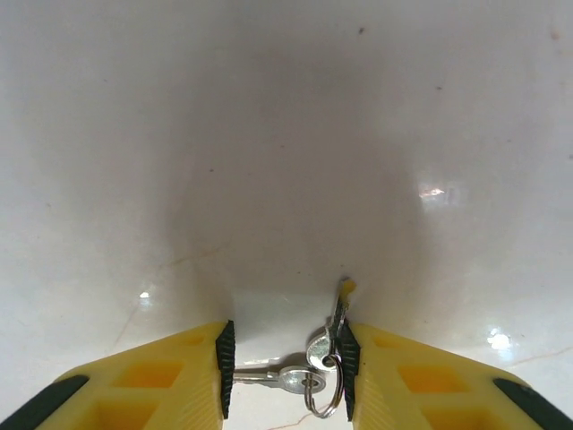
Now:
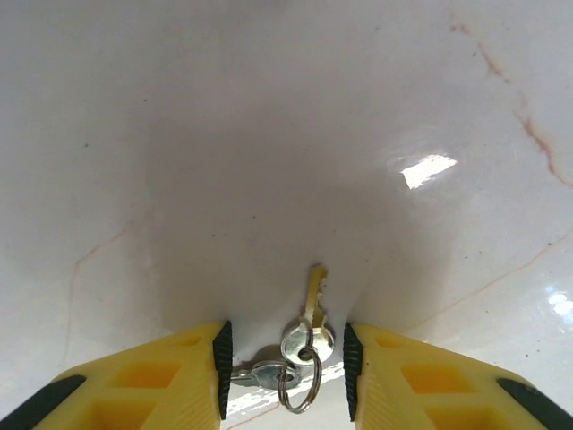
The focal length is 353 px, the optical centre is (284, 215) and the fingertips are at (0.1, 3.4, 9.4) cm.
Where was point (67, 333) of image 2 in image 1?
[119, 336]
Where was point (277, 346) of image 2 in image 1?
[304, 353]
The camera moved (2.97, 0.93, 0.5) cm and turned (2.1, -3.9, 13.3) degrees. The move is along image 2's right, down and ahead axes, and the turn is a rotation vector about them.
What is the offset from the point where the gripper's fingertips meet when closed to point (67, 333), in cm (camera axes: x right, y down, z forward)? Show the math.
In image 1: (119, 336)
Lens distortion: small
Corrected for the turn = (119, 336) rotated by (-2.1, 3.9, -13.3) degrees = (178, 379)
Disparity in x = 178 − 67 = 111 px
Pixels from centre = 178 − 284 = -106 px
Depth = (focal length × move right − pixels from centre × move ahead) / disparity = (353 × 2.97 − (-106) × 0.5) / 111 = (1048.41 − (-53)) / 111 = 1101.41 / 111 = 9.9 cm
Right of the camera = (x − centre x) × depth / focal length = (67 − 284) × 9.9 / 353 = -6.1 cm
Down from the camera = (y − centre y) × depth / focal length = (333 − 215) × 9.9 / 353 = 3.3 cm
Offset = (right, down, depth) − fingertips = (-6.1, 3.3, 9.9) − (0.1, 3.4, 9.4) = (-6.2, -0.1, 0.5) cm
Would closing now pinch that exact spot? no
